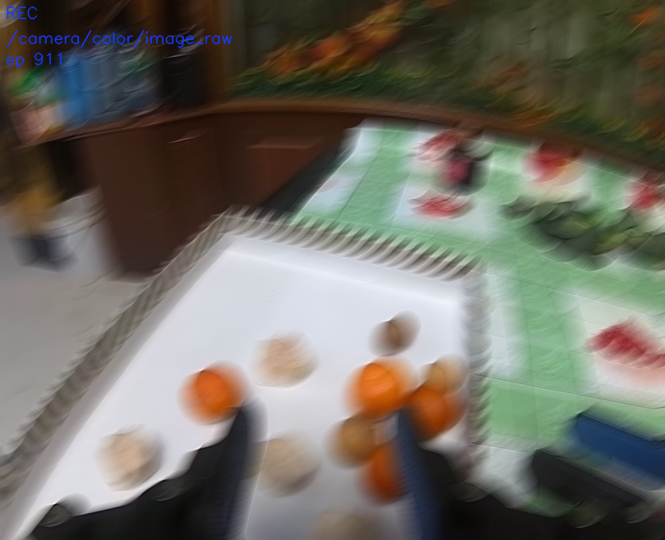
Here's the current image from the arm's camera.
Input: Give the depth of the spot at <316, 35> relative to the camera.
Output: 118.1cm
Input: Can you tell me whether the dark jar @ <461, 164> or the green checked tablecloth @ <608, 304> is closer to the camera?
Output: The green checked tablecloth
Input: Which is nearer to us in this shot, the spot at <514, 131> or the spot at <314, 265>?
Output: The spot at <314, 265>
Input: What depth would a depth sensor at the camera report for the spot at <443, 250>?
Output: 38.8cm
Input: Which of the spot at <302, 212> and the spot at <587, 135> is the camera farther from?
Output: The spot at <587, 135>
